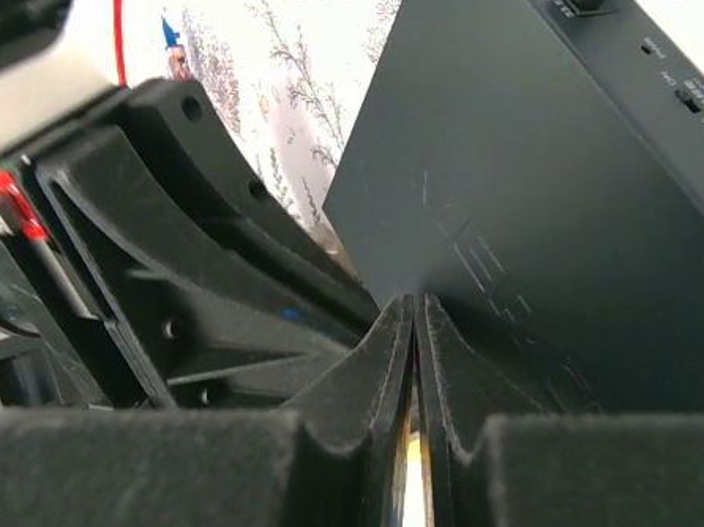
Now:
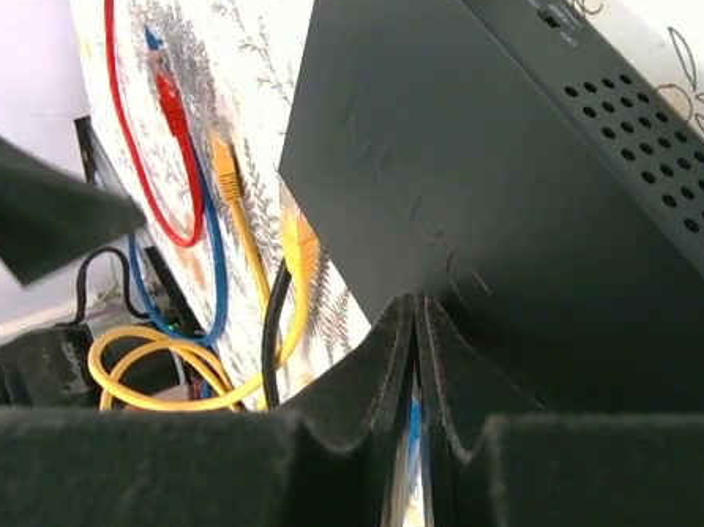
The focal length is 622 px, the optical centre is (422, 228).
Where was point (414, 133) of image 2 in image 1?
[508, 210]
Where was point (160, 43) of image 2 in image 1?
[177, 36]
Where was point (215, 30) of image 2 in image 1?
[242, 31]
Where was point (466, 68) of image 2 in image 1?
[591, 157]
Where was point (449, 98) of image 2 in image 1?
[562, 184]
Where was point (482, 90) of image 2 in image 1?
[610, 185]
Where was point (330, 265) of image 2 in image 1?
hidden
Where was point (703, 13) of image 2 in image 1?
out of view
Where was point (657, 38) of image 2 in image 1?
out of view
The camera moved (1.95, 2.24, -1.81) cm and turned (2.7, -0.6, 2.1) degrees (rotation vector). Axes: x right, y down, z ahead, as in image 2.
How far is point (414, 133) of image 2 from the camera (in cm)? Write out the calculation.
Match in image 1: (508, 210)
Lens distortion: small
Without the rotation = (508, 210) rotated by (-2.7, 0.6, -2.1) degrees = (514, 236)
Disparity in y = 236 - 133 = 103 px
Pixels from centre = 236 - 228 = 8 px
Depth = (focal length · move down - pixels from centre · move ahead) / disparity = (622 · 2.24 - 8 · (-1.81)) / 103 = (1393.28 - (-14.48)) / 103 = 1407.76 / 103 = 13.7 cm
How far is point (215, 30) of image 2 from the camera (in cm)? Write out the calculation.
Match in image 1: (242, 31)
Lens distortion: small
Without the rotation = (242, 31) rotated by (-2.7, 0.6, -2.1) degrees = (245, 70)
Disparity in y = 70 - 30 = 40 px
Pixels from centre = 70 - 228 = -158 px
Depth = (focal length · move down - pixels from centre · move ahead) / disparity = (622 · 2.24 - (-158) · (-1.81)) / 40 = (1393.28 - 285.98) / 40 = 1107.3 / 40 = 27.7 cm
